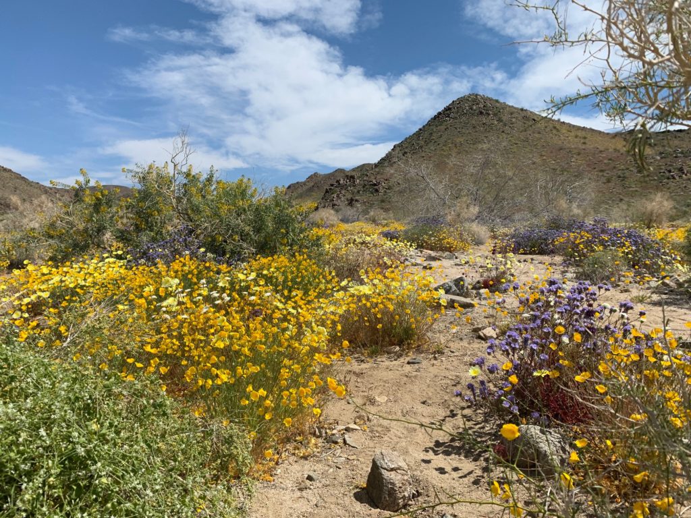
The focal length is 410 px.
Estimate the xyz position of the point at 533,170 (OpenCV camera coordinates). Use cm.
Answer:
(1841, -863, 4044)

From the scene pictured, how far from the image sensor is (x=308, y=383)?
3.30 m

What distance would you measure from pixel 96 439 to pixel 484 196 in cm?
2543

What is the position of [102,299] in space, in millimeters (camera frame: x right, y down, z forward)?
(-2627, 434, 4457)

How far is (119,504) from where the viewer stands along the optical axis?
1606 mm

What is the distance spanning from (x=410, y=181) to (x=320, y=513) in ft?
118

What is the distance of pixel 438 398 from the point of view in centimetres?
348

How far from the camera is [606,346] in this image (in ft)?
9.55

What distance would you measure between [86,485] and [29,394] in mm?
481

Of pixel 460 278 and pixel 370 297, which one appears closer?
pixel 370 297

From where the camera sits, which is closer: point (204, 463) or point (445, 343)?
point (204, 463)

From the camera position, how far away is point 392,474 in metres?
2.31

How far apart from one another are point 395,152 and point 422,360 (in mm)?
54282

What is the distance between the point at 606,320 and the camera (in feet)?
14.3

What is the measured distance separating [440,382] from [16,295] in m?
3.93

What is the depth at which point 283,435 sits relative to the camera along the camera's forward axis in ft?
9.57

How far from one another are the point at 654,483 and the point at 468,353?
7.67 ft

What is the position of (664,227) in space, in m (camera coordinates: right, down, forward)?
(11.41, -1.12, 14.77)

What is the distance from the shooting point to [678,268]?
6.82 meters

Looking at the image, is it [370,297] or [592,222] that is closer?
[370,297]

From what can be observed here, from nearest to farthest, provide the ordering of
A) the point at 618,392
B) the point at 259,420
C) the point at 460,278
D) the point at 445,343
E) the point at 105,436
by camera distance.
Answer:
the point at 105,436, the point at 618,392, the point at 259,420, the point at 445,343, the point at 460,278

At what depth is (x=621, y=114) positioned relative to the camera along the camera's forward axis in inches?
59.4

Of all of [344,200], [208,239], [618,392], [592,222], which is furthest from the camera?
[344,200]
